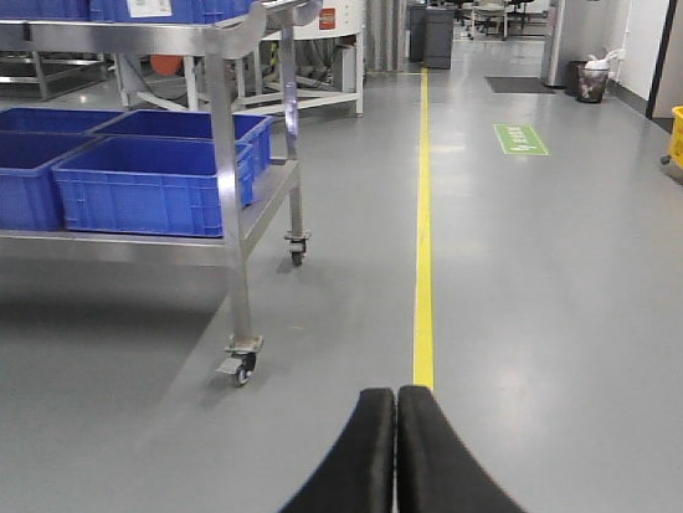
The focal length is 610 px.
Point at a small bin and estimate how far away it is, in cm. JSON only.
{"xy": [135, 185], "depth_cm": 152.8}
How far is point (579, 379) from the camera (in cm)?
172.0
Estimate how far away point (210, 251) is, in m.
1.524
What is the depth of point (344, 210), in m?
2.839
